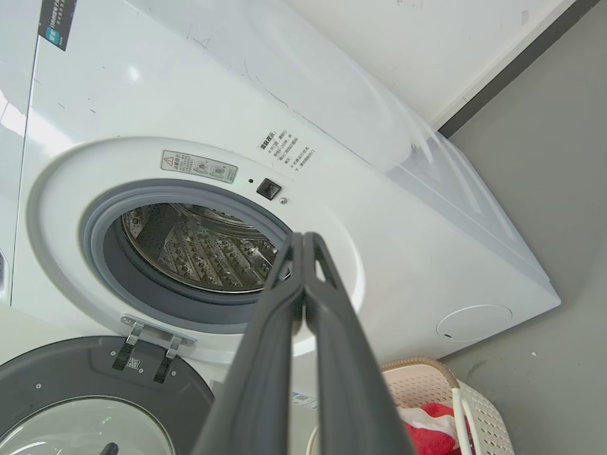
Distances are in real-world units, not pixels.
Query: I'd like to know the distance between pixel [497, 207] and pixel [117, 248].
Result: Approx. 71.3 centimeters
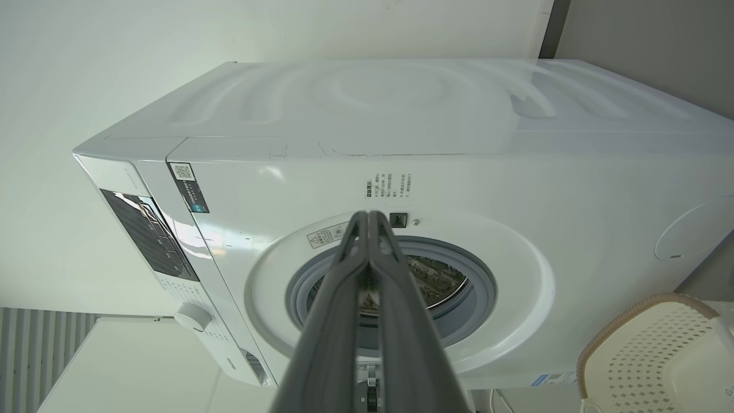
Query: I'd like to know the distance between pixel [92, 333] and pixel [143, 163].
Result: Approx. 163.6 centimeters
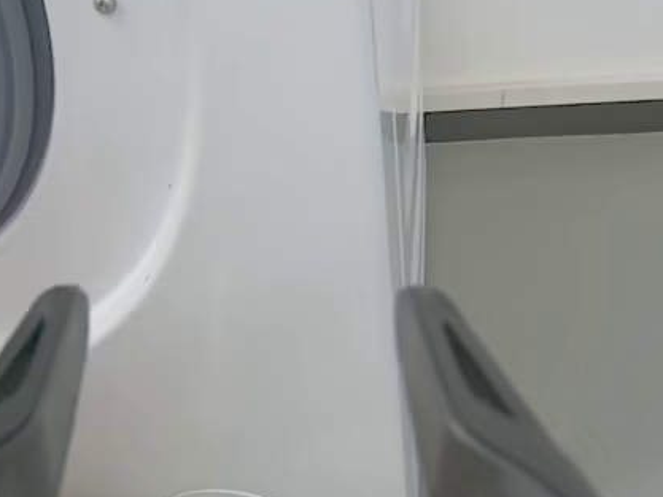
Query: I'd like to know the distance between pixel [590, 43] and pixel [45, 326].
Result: Approx. 90.0 centimeters
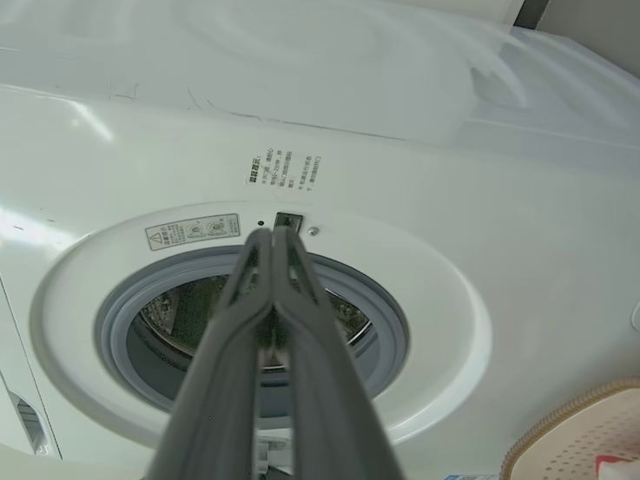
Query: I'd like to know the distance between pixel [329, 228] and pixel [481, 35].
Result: Approx. 46.8 centimeters
